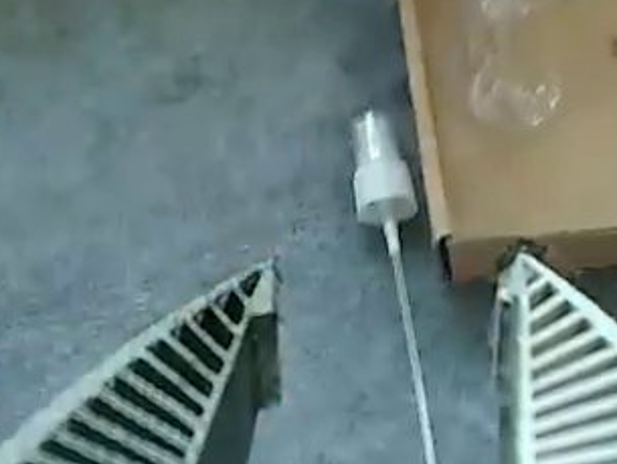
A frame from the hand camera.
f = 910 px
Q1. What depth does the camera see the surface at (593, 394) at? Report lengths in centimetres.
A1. Roughly 10.1 centimetres from the viewpoint.

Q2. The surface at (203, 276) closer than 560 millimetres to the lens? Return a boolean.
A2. True

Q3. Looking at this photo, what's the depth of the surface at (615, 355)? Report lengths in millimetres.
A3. That's 106 millimetres.

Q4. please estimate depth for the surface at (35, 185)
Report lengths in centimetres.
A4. I'd estimate 38.8 centimetres.

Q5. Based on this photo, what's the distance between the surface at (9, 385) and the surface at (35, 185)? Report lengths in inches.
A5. 3.3 inches or so.

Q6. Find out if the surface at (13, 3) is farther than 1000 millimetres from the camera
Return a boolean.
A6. False

